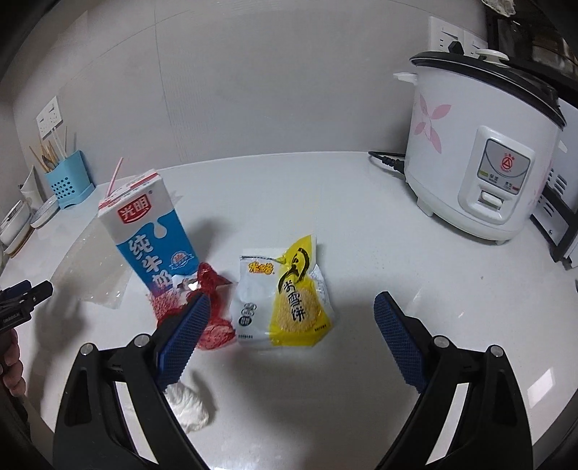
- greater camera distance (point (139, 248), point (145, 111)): point (145, 111)
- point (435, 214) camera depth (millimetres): 268
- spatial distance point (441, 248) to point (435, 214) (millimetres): 69
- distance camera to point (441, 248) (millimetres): 222
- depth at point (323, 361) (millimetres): 149
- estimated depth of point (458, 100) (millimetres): 145
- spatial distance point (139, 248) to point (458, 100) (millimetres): 334
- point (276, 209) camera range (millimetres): 289
